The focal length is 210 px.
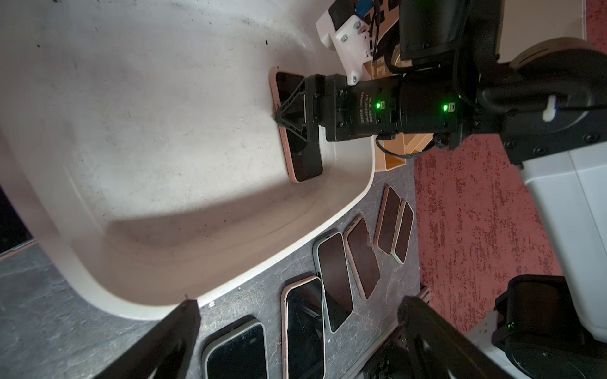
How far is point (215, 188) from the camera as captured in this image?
0.789 feet

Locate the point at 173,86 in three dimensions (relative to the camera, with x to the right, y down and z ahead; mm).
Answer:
(-129, -97, 215)

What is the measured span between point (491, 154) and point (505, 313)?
0.502m

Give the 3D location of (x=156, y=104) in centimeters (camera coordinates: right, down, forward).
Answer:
(-14.0, -7.6, 20.4)

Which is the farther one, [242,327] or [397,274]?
[397,274]

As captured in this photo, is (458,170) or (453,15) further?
(458,170)

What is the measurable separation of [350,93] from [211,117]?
158 mm

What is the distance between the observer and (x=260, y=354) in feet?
0.854

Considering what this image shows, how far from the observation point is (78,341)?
0.165 metres

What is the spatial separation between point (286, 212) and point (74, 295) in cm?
20.5

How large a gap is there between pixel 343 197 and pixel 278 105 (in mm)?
151

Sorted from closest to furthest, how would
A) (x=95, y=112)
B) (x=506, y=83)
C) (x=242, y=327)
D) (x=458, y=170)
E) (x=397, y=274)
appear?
1. (x=506, y=83)
2. (x=95, y=112)
3. (x=242, y=327)
4. (x=397, y=274)
5. (x=458, y=170)

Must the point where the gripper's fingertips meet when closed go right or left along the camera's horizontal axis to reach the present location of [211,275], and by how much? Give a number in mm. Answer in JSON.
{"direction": "left", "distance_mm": 75}

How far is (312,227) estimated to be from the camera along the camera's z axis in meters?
0.239

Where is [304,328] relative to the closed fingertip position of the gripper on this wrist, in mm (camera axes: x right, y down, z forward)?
(4, 144, 217)

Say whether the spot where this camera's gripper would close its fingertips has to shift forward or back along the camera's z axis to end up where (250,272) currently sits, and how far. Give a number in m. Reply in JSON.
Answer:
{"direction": "forward", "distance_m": 0.084}

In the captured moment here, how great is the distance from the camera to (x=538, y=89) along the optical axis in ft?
0.467

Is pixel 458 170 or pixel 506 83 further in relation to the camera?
pixel 458 170

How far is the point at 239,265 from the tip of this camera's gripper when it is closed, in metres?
0.108

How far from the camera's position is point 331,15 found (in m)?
0.294

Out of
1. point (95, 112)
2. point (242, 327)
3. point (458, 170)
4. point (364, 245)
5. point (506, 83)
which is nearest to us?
point (506, 83)

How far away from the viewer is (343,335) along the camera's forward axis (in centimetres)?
39.0

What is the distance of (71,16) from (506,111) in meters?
0.341

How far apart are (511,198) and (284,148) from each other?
0.634 m

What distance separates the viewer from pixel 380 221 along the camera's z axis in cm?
48.9

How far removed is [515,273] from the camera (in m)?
0.557

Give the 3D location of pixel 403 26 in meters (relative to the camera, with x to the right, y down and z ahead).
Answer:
(0.087, -0.128, 0.180)
